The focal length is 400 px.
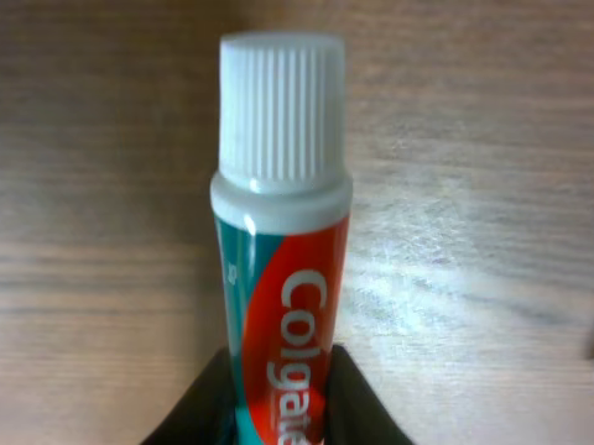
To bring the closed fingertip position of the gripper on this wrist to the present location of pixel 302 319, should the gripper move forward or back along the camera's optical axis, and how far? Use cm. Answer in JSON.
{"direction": "back", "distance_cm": 2.4}

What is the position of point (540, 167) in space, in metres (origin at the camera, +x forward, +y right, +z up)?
(0.101, 0.059, 0.013)

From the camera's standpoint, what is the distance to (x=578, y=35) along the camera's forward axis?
0.285 ft

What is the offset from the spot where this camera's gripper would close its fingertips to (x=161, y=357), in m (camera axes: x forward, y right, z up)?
(0.033, -0.037, -0.010)

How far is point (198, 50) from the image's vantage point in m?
0.083

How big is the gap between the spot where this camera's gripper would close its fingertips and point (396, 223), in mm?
49

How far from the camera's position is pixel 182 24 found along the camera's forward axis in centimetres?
8.1

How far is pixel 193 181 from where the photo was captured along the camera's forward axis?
0.321ft

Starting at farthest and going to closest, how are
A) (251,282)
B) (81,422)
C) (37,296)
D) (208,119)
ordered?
1. (81,422)
2. (37,296)
3. (208,119)
4. (251,282)

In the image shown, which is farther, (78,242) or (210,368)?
(78,242)

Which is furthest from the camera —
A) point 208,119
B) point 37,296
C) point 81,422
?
point 81,422

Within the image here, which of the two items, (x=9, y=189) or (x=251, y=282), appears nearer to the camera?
(x=251, y=282)

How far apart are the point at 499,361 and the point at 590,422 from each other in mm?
53

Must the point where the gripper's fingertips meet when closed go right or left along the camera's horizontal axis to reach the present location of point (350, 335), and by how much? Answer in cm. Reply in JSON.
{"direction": "right", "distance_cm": 2.3}

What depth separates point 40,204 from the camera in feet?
0.323

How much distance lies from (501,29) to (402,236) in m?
0.052

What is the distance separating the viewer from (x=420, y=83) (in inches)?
3.53

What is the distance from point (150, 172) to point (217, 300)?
0.043 metres

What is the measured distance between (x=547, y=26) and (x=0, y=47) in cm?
11.4

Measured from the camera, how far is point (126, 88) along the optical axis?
3.38 inches

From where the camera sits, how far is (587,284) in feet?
0.398

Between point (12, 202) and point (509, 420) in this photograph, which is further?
point (509, 420)

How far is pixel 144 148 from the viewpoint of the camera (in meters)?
0.093

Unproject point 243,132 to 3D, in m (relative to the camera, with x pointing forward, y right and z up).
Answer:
(0.064, -0.009, 0.014)

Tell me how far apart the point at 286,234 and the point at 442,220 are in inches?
2.31

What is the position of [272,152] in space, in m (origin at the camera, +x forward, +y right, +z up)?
(0.063, -0.004, 0.011)
